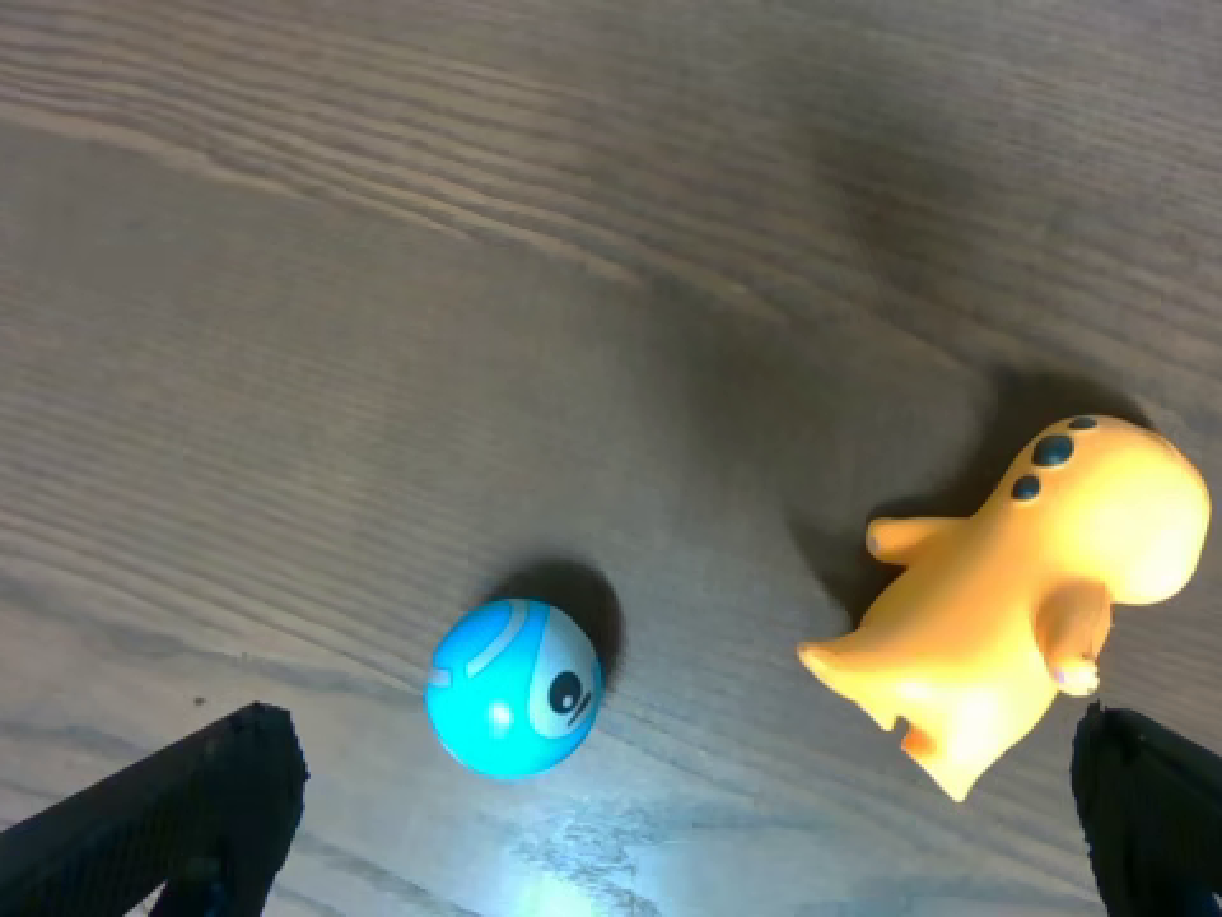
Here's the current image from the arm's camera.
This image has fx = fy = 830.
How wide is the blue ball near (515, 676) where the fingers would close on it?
5.6 centimeters
